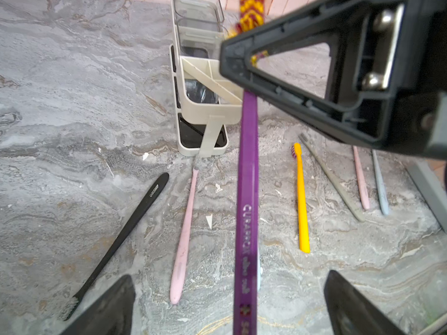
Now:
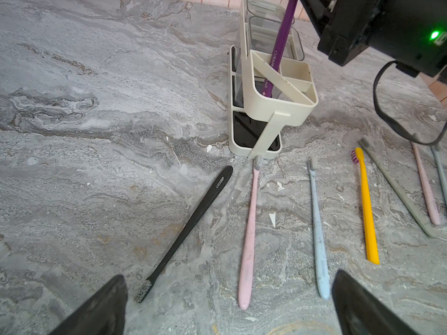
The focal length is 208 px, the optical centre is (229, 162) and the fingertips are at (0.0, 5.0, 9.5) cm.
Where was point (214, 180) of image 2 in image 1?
[148, 189]
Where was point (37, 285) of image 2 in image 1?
out of view
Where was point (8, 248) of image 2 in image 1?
out of view
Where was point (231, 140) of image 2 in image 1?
[175, 143]
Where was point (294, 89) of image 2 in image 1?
[225, 91]
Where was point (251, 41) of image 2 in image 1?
[182, 44]
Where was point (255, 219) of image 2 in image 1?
[190, 222]
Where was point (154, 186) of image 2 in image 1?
[84, 201]
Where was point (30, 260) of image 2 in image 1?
out of view
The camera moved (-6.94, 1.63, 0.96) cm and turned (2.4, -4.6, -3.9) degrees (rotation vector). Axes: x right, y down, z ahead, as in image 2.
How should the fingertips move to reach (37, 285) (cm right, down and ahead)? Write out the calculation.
Same point in image 1: out of view, so can't triangulate
Depth by eye ≈ 19.9 cm
Right of the camera ≈ -18.5 cm
Down from the camera ≈ 11.0 cm
From the fingertips = (right, down, depth) - fingertips = (-18.5, 11.0, 19.9) - (0.0, 5.0, 9.5) = (-18.5, 6.0, 10.4) cm
Between the fingers? no
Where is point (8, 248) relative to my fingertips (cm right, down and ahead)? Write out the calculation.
Same point in image 1: out of view, so can't triangulate
Depth by eye ≈ 20.7 cm
Right of the camera ≈ -22.1 cm
Down from the camera ≈ 8.0 cm
From the fingertips = (right, down, depth) - fingertips = (-22.1, 8.0, 20.7) - (0.0, 5.0, 9.5) = (-22.1, 3.0, 11.2) cm
Between the fingers? no
